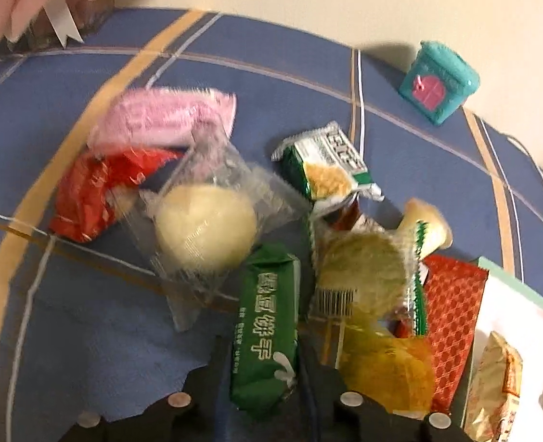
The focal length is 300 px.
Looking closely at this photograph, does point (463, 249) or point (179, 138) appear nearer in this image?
point (179, 138)

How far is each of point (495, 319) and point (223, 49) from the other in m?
0.388

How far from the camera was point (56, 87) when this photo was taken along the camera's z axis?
0.224 m

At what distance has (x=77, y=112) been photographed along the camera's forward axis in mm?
211

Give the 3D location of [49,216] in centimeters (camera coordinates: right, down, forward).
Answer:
(-15.3, -1.0, 16.3)

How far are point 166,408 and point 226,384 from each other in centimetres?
2.5

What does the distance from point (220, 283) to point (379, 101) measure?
0.878 feet

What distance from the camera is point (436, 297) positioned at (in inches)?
7.11

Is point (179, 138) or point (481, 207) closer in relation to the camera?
point (179, 138)

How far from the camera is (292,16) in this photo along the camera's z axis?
346mm

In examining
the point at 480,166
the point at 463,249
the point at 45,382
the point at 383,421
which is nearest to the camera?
the point at 383,421

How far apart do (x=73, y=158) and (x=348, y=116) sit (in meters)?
0.244

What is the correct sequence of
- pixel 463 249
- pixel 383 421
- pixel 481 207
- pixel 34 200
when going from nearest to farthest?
pixel 383 421, pixel 34 200, pixel 463 249, pixel 481 207

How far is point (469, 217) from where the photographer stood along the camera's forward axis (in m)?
0.254

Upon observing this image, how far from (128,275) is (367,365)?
0.141 metres

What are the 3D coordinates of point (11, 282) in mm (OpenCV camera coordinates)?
(-171, 32, 135)

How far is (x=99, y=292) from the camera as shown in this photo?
0.150 m

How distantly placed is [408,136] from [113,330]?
12.45 inches

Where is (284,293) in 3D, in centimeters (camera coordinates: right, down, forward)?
(0.5, 3.0, 12.1)

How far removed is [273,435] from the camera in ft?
0.438

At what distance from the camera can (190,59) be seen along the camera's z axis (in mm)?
270

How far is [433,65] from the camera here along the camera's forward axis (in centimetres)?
27.2

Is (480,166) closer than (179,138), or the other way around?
(179,138)
